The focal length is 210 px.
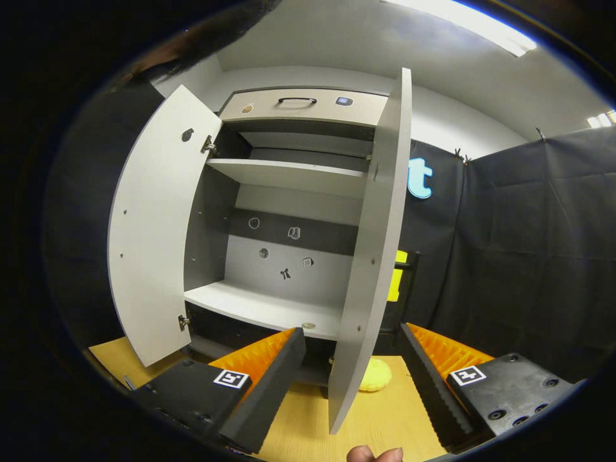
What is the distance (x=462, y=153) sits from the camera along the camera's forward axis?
1001mm

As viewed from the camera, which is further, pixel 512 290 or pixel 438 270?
pixel 438 270

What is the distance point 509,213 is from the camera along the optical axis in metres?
0.594

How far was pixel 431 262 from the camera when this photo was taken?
967 mm

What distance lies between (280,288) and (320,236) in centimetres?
27.8

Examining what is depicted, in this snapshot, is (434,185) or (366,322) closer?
(366,322)

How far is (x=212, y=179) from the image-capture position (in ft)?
1.927

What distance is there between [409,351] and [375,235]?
0.169m

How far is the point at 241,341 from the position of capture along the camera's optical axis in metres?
0.648

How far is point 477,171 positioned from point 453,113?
0.952 m

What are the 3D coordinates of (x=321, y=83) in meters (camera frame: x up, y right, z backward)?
(1.498, 0.029, -1.402)

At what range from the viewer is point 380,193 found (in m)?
0.253

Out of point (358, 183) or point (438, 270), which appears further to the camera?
point (438, 270)

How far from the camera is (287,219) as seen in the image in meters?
0.782

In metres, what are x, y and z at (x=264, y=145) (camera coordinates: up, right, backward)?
(0.379, -0.185, -0.745)

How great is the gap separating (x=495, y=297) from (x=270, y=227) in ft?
3.432

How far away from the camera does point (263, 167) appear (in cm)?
52.7

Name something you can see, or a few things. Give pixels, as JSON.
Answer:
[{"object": "tabletop", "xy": [378, 417]}]
